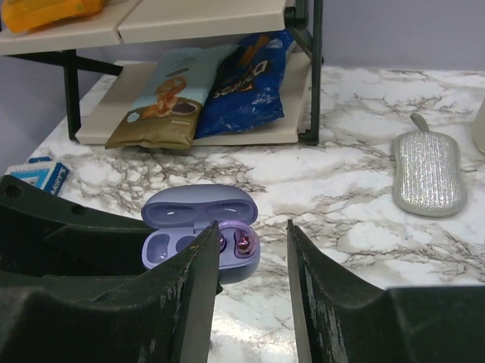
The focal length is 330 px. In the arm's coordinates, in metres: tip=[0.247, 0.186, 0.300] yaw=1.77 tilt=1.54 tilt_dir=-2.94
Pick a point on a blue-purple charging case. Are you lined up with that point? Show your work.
Blue-purple charging case: pixel (181, 210)
Spot straight below the gripper: (311, 360)
Error right in the picture: about -0.043 m
Error up in the picture: about 0.025 m
Picture right, in the arm's axes = (cos(yaw), sin(yaw)) = (cos(1.77), sin(1.77)) = (-0.198, 0.980)
Picture up, in the arm's axes = (-sin(yaw), cos(yaw)) = (-0.980, -0.198)
Move = error right * picture right + error up * picture up = -0.043 * (-0.198, 0.980) + 0.025 * (-0.980, -0.198) = (-0.016, -0.047) m
Target = tip + move = (0.247, 0.186) + (-0.016, -0.047) = (0.231, 0.139) m
Length of the move = sqrt((-0.016)^2 + (-0.047)^2) = 0.050 m
Lined up (within 0.02 m)? 0.050 >= 0.02, so no
